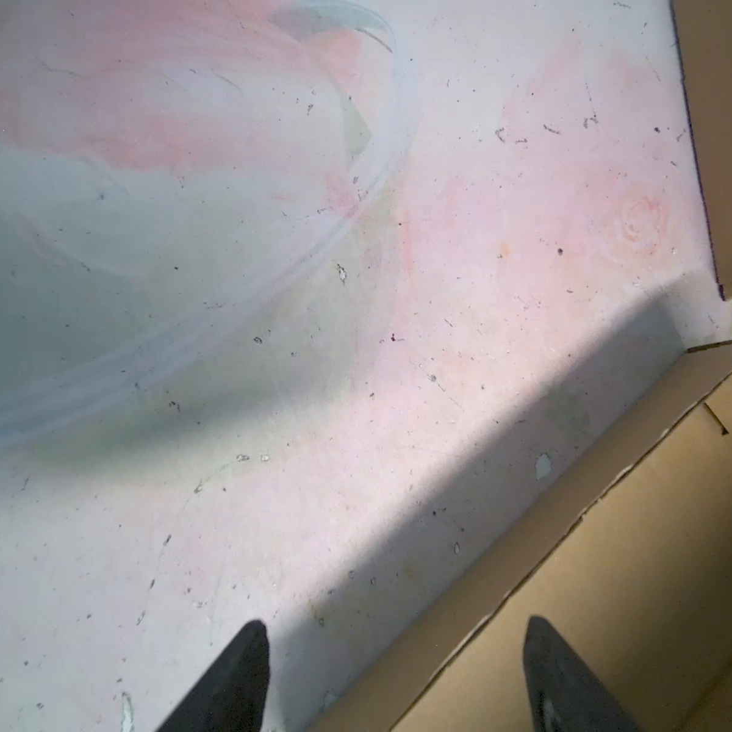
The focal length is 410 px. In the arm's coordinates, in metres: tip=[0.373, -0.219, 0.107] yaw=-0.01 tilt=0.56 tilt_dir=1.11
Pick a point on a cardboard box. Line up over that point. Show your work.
Cardboard box: at (710, 560)
Spot straight below the gripper: (332, 526)
Gap right in the image ≈ 0.216 m
Gap up in the image ≈ -0.032 m
Image right, in the arm's axes = (cos(yaw), sin(yaw)) = (cos(-0.01), sin(-0.01)) = (1.000, -0.010)
Image up, in the arm's axes = (-sin(yaw), cos(yaw)) = (0.010, 1.000)
Move = gap right · image right + gap up · image up = 0.216 · (1.000, -0.010) + (-0.032) · (0.010, 1.000) = (0.216, -0.034) m
New position = tip + move = (0.373, -0.219) + (0.216, -0.034) = (0.589, -0.253) m
Length of the move = √(0.216² + (-0.034)²) = 0.219 m
Lined up already (within 0.02 m)? 0.219 ≥ 0.02, so no
